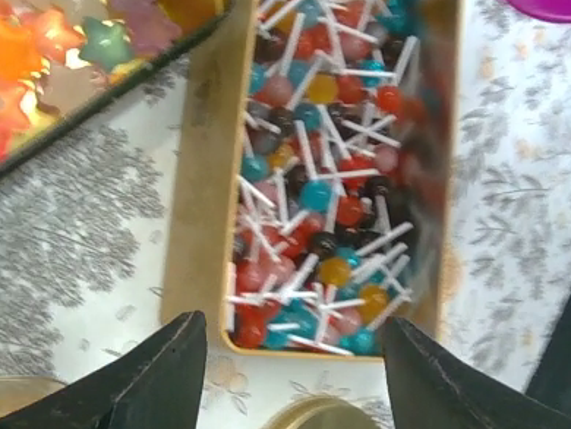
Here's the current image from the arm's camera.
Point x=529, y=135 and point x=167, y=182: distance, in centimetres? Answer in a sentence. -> Point x=167, y=182 lies at a distance from point x=529, y=135 of about 27.6 cm.
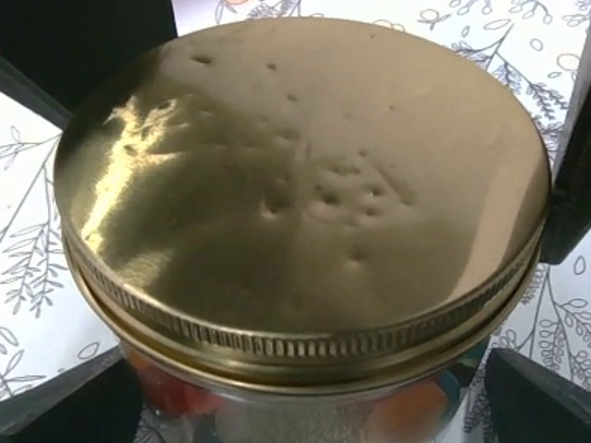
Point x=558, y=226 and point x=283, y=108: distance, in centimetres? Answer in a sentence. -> Point x=283, y=108 lies at a distance from point x=558, y=226 of about 4.9 cm.
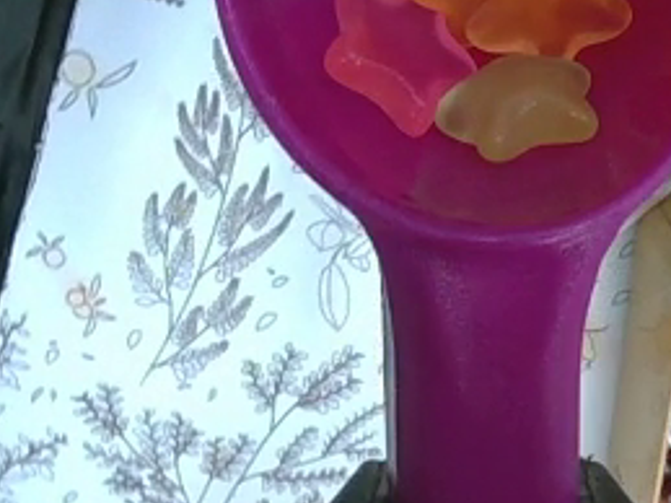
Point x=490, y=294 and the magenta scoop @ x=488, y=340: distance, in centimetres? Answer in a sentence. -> The magenta scoop @ x=488, y=340 lies at a distance from point x=490, y=294 of about 0.5 cm.
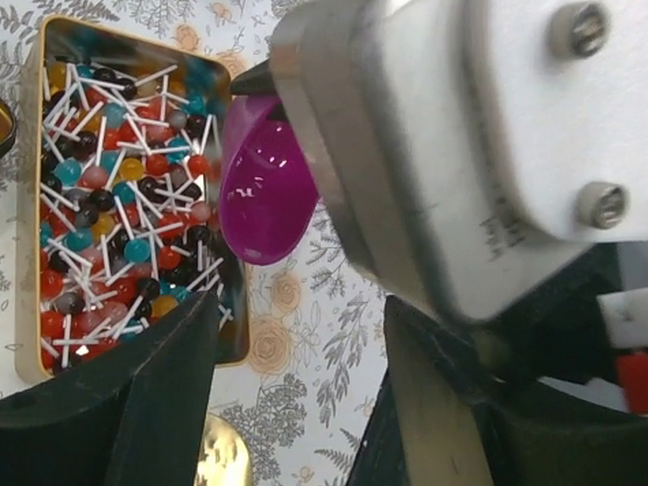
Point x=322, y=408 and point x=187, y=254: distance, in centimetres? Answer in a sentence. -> Point x=187, y=254 lies at a distance from point x=322, y=408 of about 15.4 cm.
